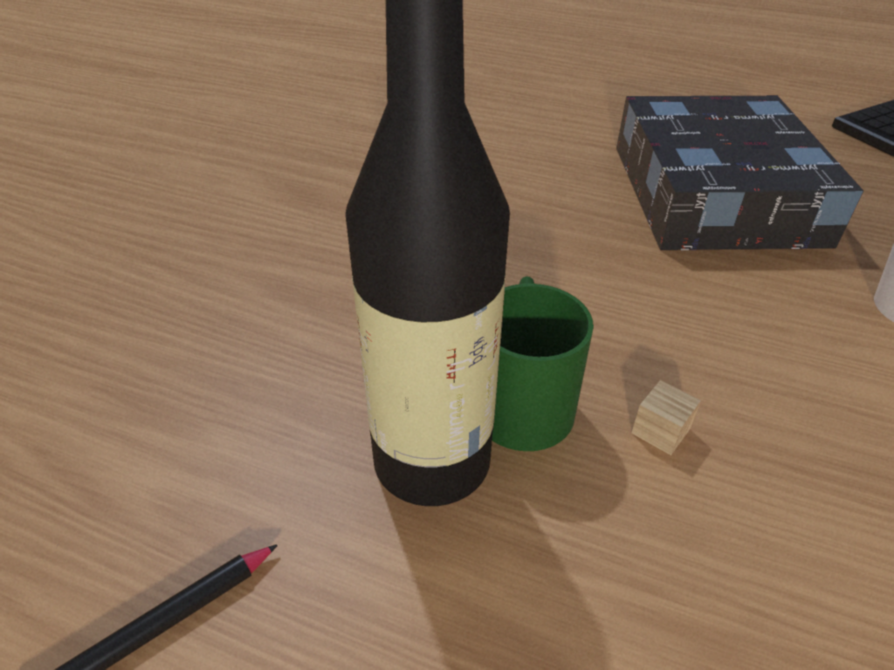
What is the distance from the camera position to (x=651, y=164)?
0.63 m

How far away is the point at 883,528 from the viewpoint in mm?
404

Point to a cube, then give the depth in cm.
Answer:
[665,417], 42.8 cm

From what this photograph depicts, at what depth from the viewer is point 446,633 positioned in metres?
0.36

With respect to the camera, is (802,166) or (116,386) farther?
(802,166)

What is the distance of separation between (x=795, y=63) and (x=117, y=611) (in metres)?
1.01

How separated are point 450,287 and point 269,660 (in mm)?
213

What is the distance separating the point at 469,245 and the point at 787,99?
0.74 meters

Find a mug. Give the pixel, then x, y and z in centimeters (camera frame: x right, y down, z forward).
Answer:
[539, 382], at (5.5, 2.8, 39.9)

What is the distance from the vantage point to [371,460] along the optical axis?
0.44 metres

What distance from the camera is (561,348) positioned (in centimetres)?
45.9

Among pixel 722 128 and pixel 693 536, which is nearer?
pixel 693 536

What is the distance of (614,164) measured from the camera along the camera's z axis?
722 mm

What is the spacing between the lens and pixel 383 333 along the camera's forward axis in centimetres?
32.4

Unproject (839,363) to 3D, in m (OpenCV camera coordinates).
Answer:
(0.291, 0.021, 0.505)

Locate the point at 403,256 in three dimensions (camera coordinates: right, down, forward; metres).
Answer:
(-0.018, -0.033, 0.287)

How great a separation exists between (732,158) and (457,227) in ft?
1.40

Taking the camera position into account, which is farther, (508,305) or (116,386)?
(116,386)

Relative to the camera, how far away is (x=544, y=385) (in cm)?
40.1
